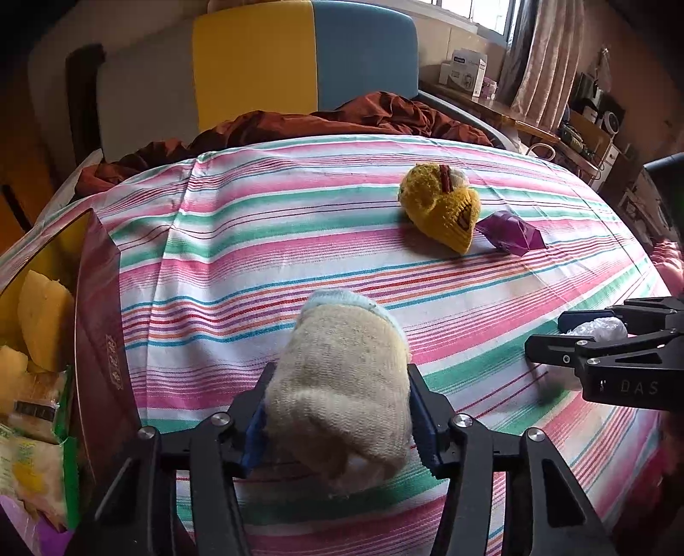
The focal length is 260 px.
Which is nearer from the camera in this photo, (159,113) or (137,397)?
(137,397)

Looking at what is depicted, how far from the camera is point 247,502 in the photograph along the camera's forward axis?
89 mm

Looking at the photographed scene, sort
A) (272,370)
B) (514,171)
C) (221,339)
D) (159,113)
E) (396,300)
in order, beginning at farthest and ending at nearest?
(159,113)
(514,171)
(396,300)
(221,339)
(272,370)

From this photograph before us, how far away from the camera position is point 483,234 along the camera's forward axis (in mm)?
196

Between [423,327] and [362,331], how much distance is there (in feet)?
0.22

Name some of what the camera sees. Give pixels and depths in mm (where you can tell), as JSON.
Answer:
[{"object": "rust-brown blanket", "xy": [342, 120]}, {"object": "purple snack packet", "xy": [511, 233], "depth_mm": 175}, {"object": "pale blue cuff", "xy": [344, 297], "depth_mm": 111}, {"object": "striped sheet", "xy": [257, 240], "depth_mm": 183}, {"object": "cluttered shelf", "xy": [569, 128]}, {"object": "dark red box", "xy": [101, 317]}]

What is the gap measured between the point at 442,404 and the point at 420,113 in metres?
0.64

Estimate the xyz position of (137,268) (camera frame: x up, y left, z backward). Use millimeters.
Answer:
(25, 162, -162)

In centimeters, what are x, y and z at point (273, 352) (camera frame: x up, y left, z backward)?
(-2.8, 3.5, -13.2)

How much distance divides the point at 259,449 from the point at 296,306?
88 mm

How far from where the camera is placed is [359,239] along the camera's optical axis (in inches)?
7.52

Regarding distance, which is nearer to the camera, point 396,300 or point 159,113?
point 396,300

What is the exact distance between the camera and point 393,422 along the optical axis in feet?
0.26

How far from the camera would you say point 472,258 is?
192 millimetres

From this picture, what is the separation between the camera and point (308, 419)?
0.08m

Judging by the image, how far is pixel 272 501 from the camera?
8.9cm

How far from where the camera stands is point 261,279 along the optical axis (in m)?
0.16

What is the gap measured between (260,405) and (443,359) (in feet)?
0.33
